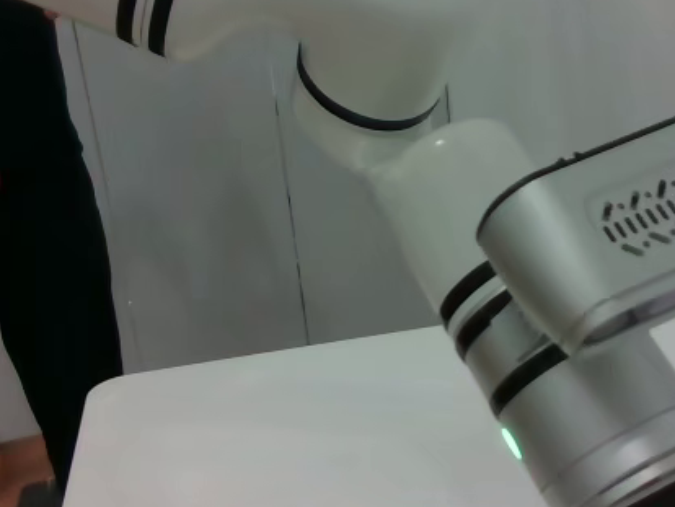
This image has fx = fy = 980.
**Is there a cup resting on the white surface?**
No, there isn't.

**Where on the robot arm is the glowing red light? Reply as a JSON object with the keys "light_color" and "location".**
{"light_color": "green, not red", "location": "on the lower silver section of the arm, below the black bands"}

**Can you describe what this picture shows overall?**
A white and silver robot arm with black bands reaches over a pale, empty surface with a rounded corner. Behind it are plain grey panels with thin seams. Someone in dark clothing is partly visible at the left edge.

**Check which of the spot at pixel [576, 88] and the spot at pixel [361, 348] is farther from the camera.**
spot at pixel [576, 88]

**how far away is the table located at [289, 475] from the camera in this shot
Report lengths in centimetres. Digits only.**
59.5

